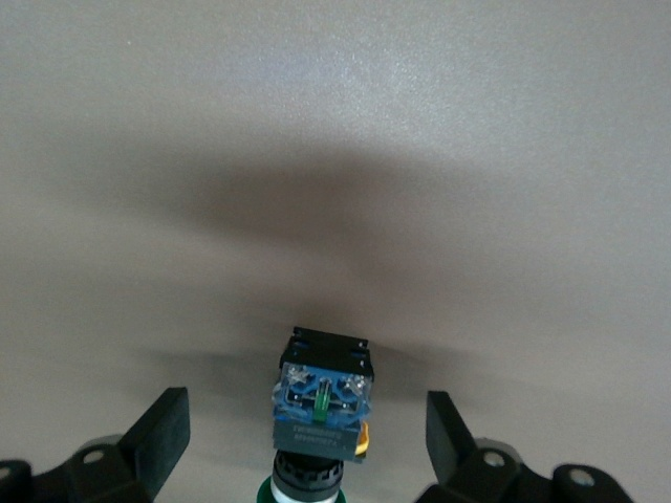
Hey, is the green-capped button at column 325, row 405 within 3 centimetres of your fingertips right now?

yes

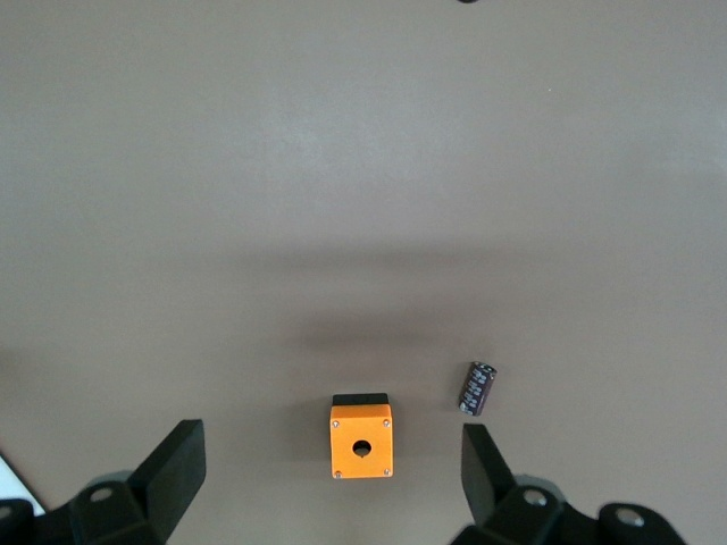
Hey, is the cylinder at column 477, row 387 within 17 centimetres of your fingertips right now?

no

